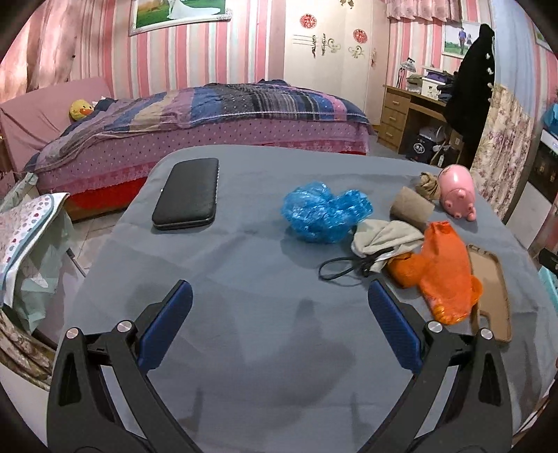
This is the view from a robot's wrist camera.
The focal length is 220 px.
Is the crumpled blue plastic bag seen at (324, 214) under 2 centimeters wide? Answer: no
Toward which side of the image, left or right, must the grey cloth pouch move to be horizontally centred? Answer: left
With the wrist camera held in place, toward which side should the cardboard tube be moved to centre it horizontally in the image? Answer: left
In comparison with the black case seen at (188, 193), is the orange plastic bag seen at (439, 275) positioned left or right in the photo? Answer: right
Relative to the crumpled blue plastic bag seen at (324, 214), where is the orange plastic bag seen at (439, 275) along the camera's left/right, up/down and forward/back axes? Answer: right 12.4 centimeters / down 6.3 centimeters / back 3.2 centimeters
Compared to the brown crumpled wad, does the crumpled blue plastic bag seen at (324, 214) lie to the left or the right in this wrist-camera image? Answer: left
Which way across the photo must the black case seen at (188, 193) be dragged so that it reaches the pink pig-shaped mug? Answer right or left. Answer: right
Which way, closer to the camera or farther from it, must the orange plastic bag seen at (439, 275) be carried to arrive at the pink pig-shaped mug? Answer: farther
